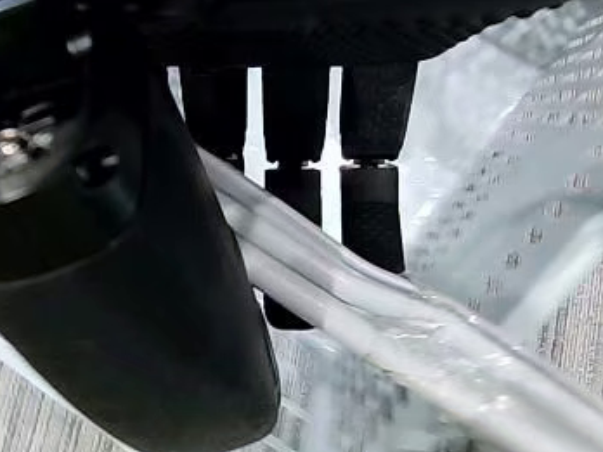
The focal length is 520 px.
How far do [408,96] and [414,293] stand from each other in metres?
0.046

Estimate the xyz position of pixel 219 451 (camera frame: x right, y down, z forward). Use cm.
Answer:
(-1.6, 4.2, 9.7)

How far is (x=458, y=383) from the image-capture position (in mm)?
143

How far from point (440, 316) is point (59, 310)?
0.093 metres

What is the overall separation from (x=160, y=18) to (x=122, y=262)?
0.029 metres

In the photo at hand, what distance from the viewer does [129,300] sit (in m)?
0.064

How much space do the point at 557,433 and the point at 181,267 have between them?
0.151 meters

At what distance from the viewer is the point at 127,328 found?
0.068 metres

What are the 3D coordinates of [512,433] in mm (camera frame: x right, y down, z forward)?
(63, 63, 164)

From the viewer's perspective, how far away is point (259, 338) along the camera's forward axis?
94 millimetres

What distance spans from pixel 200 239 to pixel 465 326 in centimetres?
9.0

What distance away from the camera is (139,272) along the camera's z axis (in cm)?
6.2

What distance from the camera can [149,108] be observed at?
0.061 metres

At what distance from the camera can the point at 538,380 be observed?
6.06 inches

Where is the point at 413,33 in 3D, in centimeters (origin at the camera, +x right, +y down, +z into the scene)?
(1.5, -2.6, 7.3)

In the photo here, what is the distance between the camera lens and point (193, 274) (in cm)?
7.0

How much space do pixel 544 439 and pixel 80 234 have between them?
0.165m

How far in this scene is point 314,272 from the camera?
0.370ft
